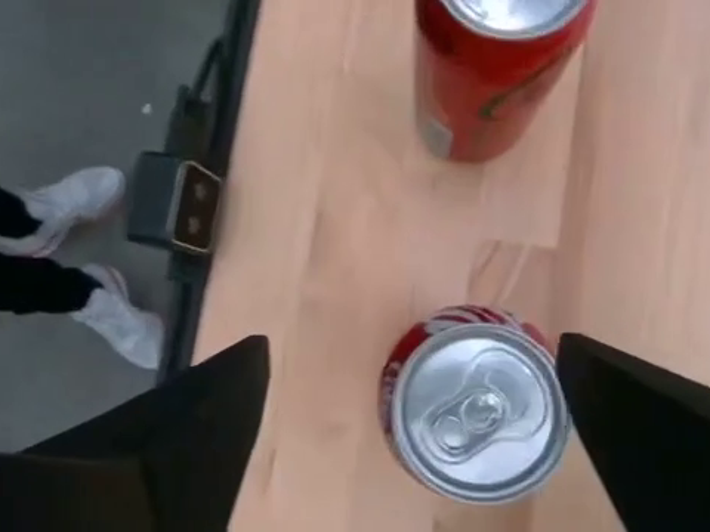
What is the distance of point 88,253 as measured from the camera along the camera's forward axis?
119.4 centimetres

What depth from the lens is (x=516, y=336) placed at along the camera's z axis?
14.4 centimetres

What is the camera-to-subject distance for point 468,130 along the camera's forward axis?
0.218 m

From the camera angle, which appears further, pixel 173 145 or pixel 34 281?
pixel 34 281

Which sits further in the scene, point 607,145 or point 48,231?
point 48,231

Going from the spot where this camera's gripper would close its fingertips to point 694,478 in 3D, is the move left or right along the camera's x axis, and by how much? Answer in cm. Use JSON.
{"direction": "right", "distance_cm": 3.4}

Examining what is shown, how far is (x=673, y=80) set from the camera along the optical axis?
0.265 metres

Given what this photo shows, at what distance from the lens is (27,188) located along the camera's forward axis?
1.221 m

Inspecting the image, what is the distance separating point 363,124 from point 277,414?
17.5 cm

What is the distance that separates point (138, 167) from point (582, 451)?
273mm

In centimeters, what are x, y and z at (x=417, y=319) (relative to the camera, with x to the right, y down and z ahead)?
(3.5, 3.0, 26.8)

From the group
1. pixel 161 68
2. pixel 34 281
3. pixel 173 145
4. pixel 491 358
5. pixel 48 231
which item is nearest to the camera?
pixel 491 358

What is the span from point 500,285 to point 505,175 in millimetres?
64

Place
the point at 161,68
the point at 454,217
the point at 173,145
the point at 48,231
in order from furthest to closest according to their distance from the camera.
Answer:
the point at 161,68, the point at 48,231, the point at 454,217, the point at 173,145

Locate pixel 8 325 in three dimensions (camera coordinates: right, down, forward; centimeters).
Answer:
(-84.6, 14.7, 119.1)

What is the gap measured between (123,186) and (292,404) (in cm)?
109.3

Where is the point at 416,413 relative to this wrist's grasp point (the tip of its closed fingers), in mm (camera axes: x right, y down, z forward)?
(4, 25, 36)

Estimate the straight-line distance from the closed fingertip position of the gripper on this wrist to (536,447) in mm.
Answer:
61

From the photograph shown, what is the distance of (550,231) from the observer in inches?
10.43

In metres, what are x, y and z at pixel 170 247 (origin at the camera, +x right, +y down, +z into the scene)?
(-0.092, -0.009, 0.242)

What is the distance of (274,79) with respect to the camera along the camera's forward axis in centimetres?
29.4

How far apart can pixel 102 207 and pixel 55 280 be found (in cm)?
25.6

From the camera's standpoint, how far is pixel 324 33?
0.293 meters

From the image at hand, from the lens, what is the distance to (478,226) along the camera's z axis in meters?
0.270

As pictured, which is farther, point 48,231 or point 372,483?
point 48,231

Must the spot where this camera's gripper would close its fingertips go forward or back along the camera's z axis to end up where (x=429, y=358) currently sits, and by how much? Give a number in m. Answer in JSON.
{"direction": "forward", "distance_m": 0.037}

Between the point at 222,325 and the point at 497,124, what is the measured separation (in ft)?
0.606
